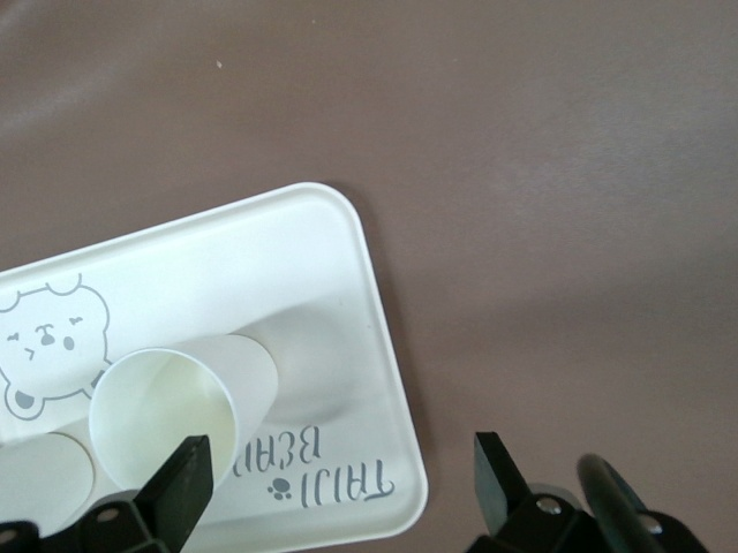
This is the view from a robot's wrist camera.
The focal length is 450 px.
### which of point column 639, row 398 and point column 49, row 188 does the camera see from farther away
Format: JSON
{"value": "point column 49, row 188"}

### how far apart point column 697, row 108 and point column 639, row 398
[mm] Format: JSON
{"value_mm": 161}

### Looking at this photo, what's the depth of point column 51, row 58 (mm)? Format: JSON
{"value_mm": 285}

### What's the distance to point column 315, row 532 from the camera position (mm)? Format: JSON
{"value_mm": 284}

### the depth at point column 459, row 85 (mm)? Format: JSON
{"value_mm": 252}

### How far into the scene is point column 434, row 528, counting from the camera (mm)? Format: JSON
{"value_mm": 275}

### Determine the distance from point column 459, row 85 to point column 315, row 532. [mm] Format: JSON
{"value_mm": 288}

